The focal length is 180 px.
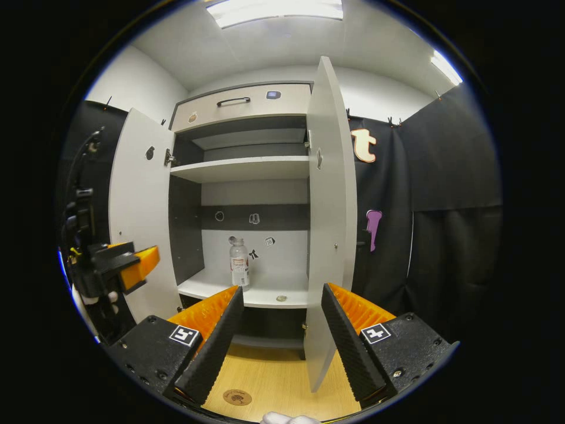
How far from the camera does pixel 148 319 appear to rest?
0.057 metres

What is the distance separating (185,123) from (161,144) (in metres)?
0.110

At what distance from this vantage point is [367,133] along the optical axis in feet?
2.975

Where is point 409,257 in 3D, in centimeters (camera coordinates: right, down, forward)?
(82.6, 30.7, 87.4)

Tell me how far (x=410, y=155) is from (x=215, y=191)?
114.1 centimetres

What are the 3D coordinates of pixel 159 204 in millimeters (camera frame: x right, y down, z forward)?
(-369, -34, 437)

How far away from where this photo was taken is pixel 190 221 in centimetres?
59.0

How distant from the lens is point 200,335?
0.061m

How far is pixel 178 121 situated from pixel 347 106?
3.401ft

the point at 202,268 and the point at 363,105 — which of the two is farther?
the point at 363,105

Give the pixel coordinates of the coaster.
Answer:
[237, 397]

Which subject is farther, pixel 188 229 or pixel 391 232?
pixel 391 232

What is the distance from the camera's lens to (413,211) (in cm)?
86.9

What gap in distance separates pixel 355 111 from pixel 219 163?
1.034 m

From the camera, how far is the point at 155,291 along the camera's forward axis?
35.5 centimetres

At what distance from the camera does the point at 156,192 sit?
0.424 m

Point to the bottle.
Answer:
(239,263)

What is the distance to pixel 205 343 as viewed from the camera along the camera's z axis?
0.188 feet

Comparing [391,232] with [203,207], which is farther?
[391,232]
